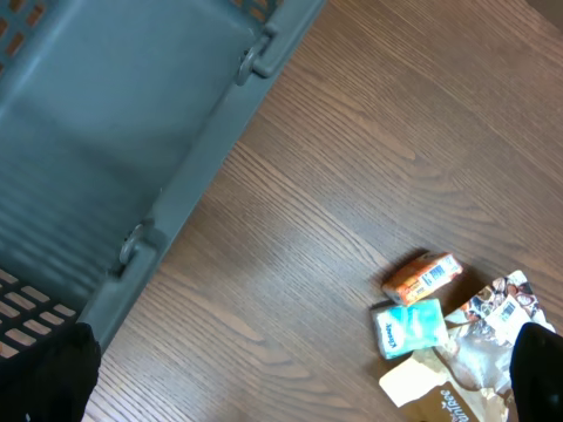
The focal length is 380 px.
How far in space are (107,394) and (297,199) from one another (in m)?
0.31

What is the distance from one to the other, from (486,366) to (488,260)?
124mm

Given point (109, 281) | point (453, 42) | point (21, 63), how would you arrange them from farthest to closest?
point (453, 42) → point (21, 63) → point (109, 281)

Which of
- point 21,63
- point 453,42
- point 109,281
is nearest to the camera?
point 109,281

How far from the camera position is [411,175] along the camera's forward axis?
0.46 metres

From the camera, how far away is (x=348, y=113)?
459 millimetres

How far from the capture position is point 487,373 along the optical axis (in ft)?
1.42

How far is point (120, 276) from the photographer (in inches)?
6.51

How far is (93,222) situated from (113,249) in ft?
0.12

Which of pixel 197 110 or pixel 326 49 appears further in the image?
pixel 326 49

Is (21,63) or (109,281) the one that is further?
(21,63)

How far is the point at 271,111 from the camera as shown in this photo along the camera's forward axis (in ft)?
1.48

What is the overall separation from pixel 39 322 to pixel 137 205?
5.58 inches

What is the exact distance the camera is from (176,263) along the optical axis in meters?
0.43

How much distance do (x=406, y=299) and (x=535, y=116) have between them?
0.30 metres

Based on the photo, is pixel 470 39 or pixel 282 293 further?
pixel 470 39

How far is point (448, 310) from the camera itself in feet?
1.50

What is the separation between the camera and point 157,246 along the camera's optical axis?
0.17 m

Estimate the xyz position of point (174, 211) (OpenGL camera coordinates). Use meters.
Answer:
(-0.048, 0.000, -0.171)

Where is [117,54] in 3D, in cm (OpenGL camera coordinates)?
(-17.8, 17.1, -41.5)

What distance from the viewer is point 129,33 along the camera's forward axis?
0.42m

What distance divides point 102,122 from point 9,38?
0.11 metres

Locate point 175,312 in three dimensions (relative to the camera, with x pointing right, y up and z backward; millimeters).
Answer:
(-120, -115, -433)
